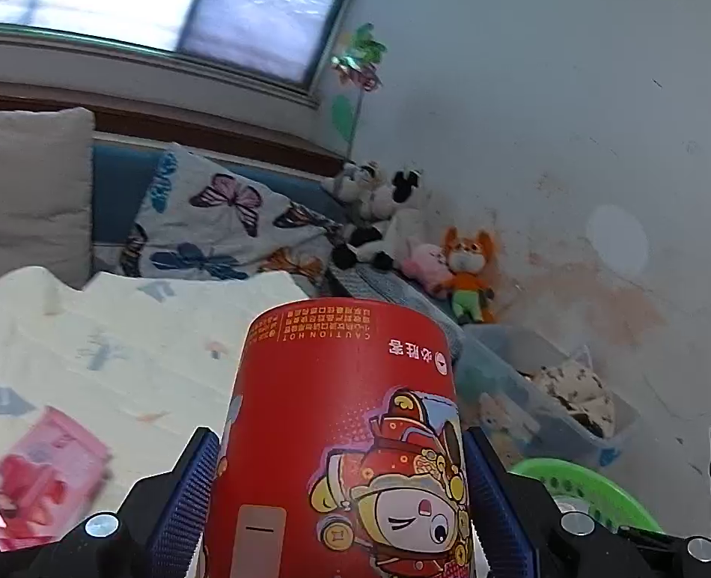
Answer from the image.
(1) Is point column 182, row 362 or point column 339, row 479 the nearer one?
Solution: Point column 339, row 479 is in front.
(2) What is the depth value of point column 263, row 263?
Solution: Close to 1.263 m.
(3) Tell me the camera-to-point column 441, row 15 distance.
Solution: About 1.526 m from the camera.
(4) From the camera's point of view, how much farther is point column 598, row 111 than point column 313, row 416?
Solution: 0.997 m.
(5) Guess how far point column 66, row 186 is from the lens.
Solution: Somewhere near 0.937 m.
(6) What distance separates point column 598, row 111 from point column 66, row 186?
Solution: My estimate is 1.394 m.
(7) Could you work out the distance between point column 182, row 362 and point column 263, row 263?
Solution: Best guess: 0.832 m.
